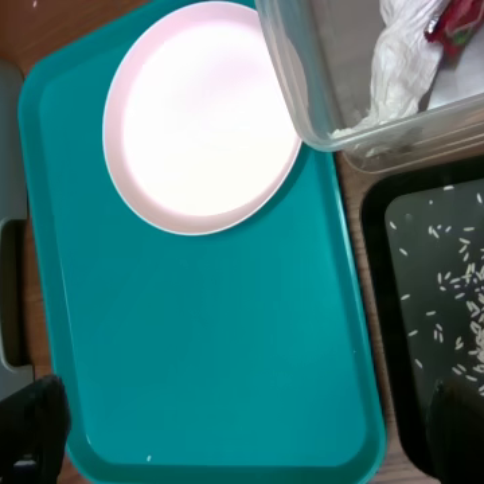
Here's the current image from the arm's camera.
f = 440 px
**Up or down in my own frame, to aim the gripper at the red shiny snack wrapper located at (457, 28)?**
Shift up.

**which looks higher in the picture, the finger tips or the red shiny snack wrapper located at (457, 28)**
In the picture, the red shiny snack wrapper located at (457, 28) appears higher than the finger tips.

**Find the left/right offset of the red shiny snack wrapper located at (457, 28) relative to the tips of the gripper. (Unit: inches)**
That's 5.0 inches right.

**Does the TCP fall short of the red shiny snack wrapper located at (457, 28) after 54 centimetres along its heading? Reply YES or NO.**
NO

